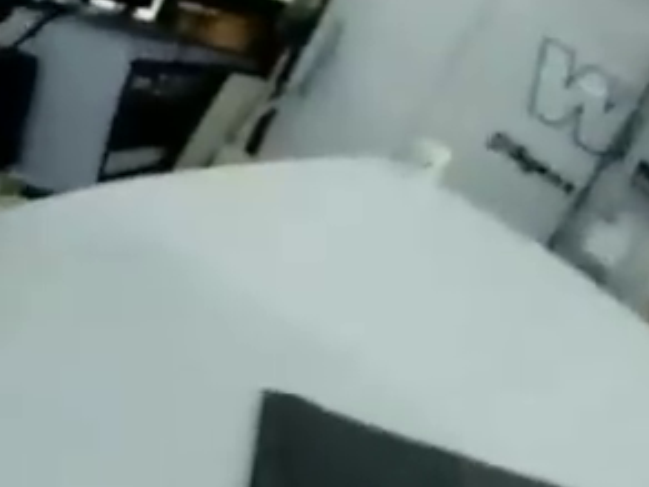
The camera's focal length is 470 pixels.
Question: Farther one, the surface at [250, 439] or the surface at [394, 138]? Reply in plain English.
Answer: Between the surface at [250, 439] and the surface at [394, 138], the one lying at greater depth is the surface at [394, 138].

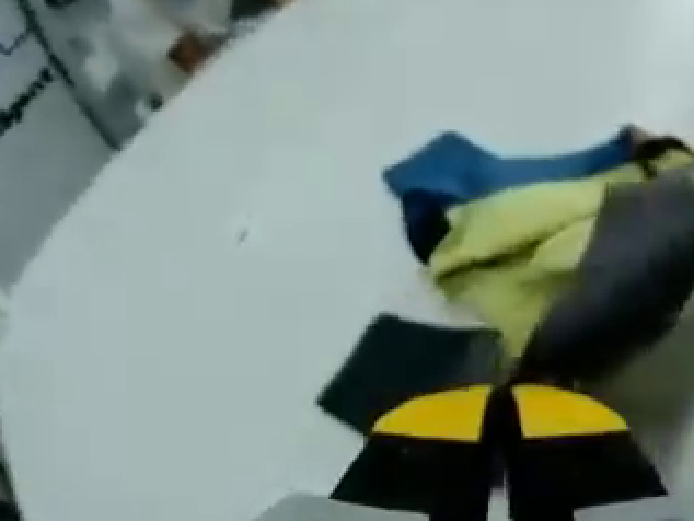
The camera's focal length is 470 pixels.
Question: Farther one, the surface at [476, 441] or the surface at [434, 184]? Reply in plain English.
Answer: Between the surface at [476, 441] and the surface at [434, 184], the one lying at greater depth is the surface at [434, 184].

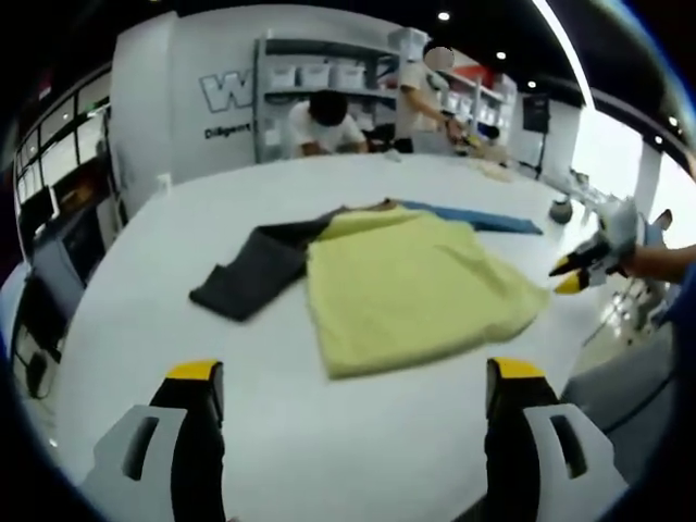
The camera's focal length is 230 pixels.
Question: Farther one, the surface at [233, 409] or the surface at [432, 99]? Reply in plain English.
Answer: Between the surface at [233, 409] and the surface at [432, 99], the one lying at greater depth is the surface at [432, 99].

